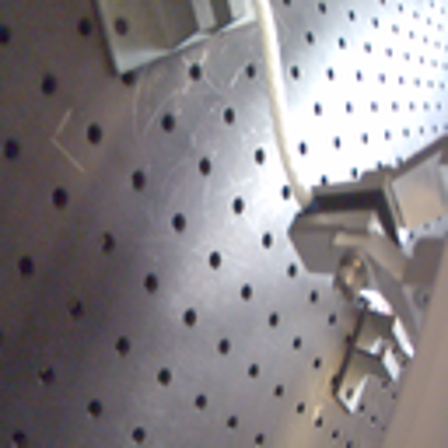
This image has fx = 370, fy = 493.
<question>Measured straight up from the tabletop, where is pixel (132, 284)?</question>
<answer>0 mm.</answer>
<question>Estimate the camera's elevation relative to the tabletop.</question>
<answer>148 mm.</answer>
